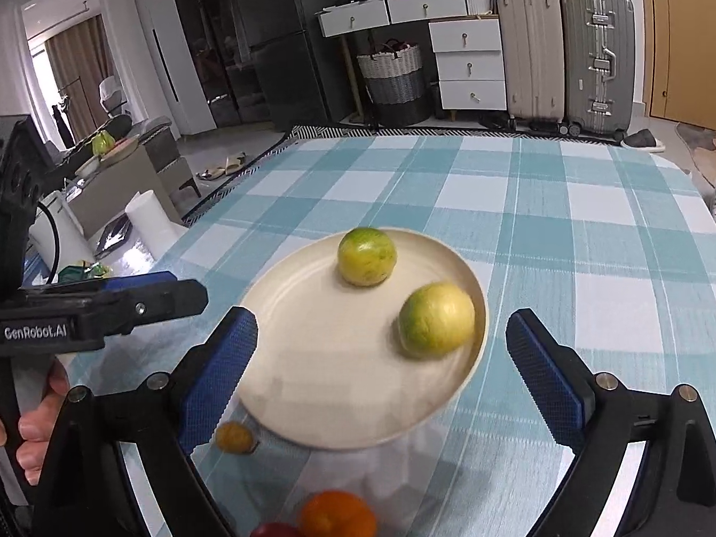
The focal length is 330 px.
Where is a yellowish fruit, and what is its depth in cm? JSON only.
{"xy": [436, 319], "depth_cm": 20.1}
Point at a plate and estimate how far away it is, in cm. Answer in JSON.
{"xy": [329, 377], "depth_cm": 22.2}
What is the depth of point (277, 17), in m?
2.05
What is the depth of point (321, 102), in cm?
239.7
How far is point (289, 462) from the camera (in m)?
0.17
